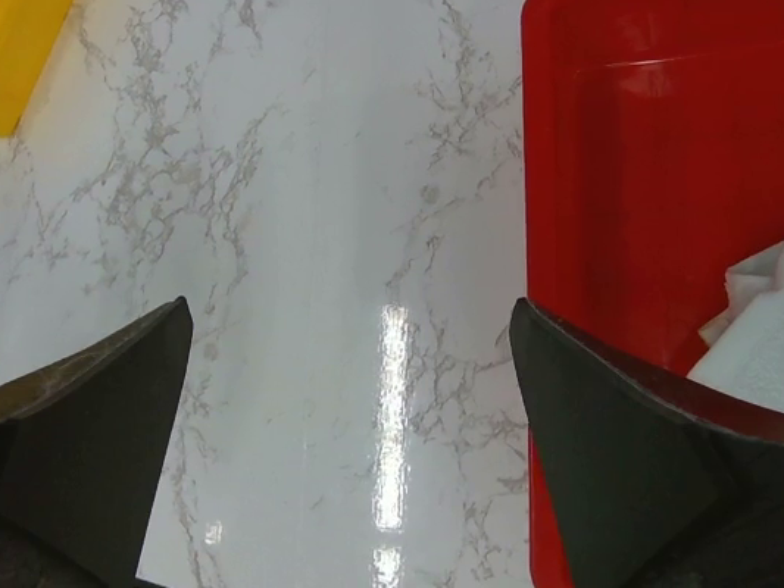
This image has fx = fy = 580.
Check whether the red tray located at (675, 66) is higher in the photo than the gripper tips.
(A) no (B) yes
B
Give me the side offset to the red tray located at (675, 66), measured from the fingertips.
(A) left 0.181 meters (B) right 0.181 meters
B
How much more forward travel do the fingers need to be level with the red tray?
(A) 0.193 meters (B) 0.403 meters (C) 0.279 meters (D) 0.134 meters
A
